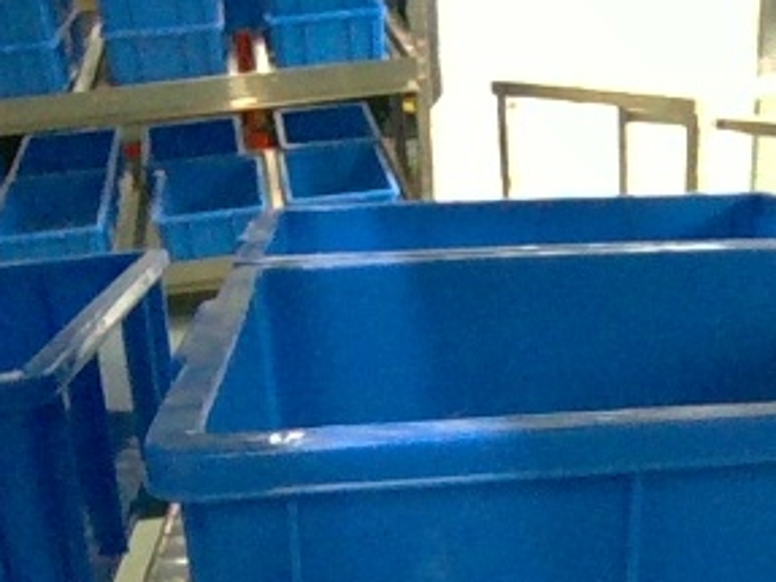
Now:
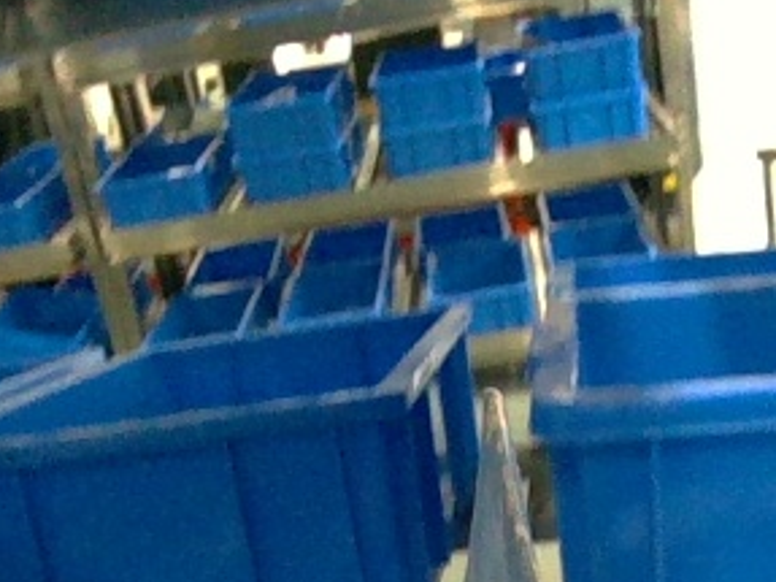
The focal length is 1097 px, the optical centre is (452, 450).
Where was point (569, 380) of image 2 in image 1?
[198, 417]
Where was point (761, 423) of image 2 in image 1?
[414, 479]
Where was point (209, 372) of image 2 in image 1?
out of view
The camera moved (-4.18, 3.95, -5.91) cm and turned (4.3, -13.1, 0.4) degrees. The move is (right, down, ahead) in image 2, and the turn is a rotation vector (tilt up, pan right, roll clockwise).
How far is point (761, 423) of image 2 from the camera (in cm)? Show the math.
In image 1: (414, 479)
Lens distortion: small
With the camera's turn undone = (414, 479) rotated by (-4.3, 13.1, -0.4) degrees = (669, 563)
Shift in y = 563 - 423 = 140 px
Pixels from centre = 563 - 450 = 113 px
Depth = (focal length * move down - pixels from centre * move ahead) / shift = (1097 * 3.95 - 113 * (-5.91)) / 140 = (4333.15 - (-667.83)) / 140 = 5000.98 / 140 = 35.7 cm
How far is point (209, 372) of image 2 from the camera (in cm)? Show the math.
In image 1: out of view, so can't triangulate
Depth ≈ 102.1 cm
